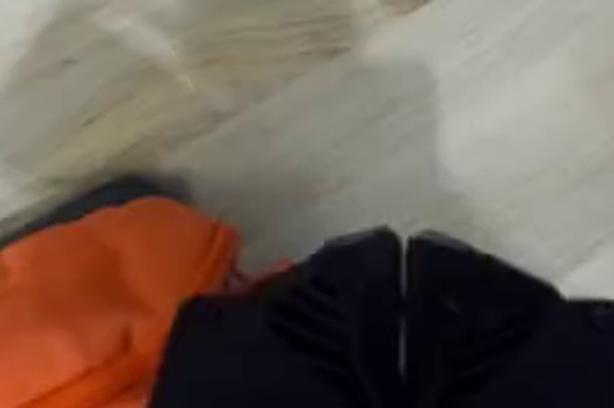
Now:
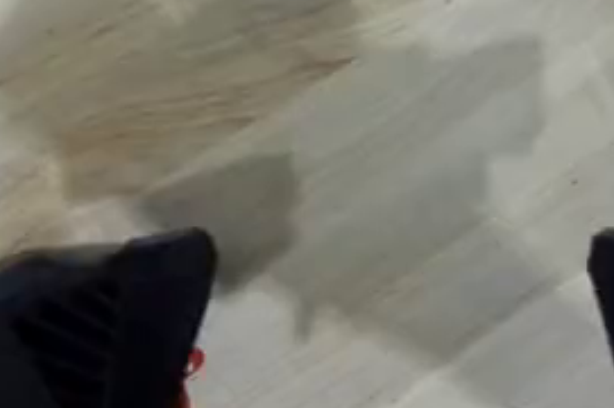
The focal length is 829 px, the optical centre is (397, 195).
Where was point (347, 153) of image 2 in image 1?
[432, 88]
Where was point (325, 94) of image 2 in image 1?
[413, 28]
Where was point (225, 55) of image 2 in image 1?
out of view
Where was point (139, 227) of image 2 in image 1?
[228, 154]
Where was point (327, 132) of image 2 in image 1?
[413, 67]
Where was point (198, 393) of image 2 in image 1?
hidden
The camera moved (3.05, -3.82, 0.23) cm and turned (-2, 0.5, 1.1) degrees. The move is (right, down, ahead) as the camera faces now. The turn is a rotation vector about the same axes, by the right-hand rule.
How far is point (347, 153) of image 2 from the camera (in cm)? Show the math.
In image 1: (432, 88)
Lens distortion: small
Without the rotation = (432, 88) rotated by (2, -0.5, -1.1) degrees = (423, 58)
Parallax in y = 58 - 153 = -95 px
Pixels from centre = 58 - 195 = -137 px
Depth = (focal length * move down - pixels from centre * move ahead) / parallax = (829 * (-3.82) - (-137) * 0.23) / (-95) = (-3166.78 - (-31.51)) / (-95) = -3135.27 / (-95) = 33.0 cm
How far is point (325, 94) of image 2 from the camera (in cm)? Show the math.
In image 1: (413, 28)
Lens distortion: small
Without the rotation = (413, 28) rotated by (2, -0.5, -1.1) degrees = (402, -3)
Parallax in y = -3 - 94 = -97 px
Pixels from centre = -3 - 195 = -198 px
Depth = (focal length * move down - pixels from centre * move ahead) / parallax = (829 * (-3.82) - (-198) * 0.23) / (-97) = (-3166.78 - (-45.54)) / (-97) = -3121.24 / (-97) = 32.2 cm
